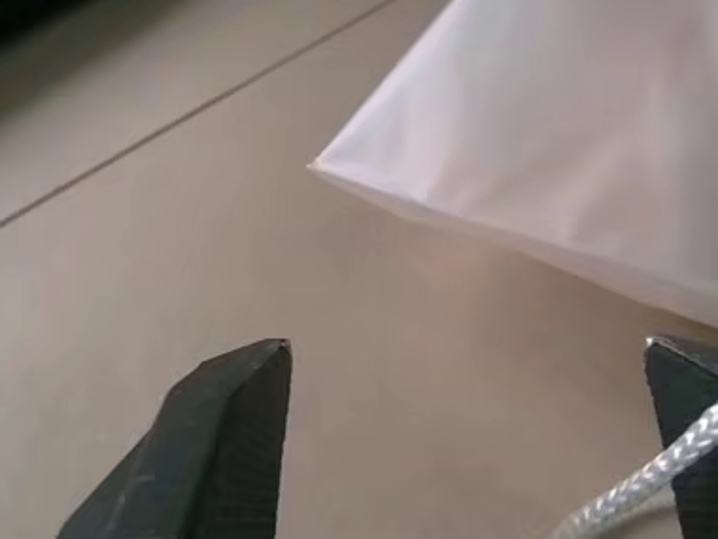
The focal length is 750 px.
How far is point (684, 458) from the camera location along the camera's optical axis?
8.1cm

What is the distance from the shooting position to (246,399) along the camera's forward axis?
78 mm

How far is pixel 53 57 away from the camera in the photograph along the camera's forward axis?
11.69 inches

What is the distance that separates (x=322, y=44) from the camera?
0.297 m

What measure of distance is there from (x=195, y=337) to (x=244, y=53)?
0.150m

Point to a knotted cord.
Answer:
(624, 498)

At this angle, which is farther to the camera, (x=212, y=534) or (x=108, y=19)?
(x=108, y=19)

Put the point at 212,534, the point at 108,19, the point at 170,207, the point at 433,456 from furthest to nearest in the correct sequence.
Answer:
the point at 108,19
the point at 170,207
the point at 433,456
the point at 212,534

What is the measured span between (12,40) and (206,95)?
99mm

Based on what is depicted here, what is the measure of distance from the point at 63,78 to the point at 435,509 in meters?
0.225

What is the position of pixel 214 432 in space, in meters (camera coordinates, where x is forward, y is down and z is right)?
(0.071, 0.016, -0.014)

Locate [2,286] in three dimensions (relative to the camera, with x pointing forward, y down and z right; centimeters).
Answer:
(20.2, 0.5, -9.4)

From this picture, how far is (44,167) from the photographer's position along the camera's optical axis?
242 millimetres

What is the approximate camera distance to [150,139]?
251 mm

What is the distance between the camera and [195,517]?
62mm

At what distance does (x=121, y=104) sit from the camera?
0.268 m

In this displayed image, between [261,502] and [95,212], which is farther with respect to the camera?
[95,212]
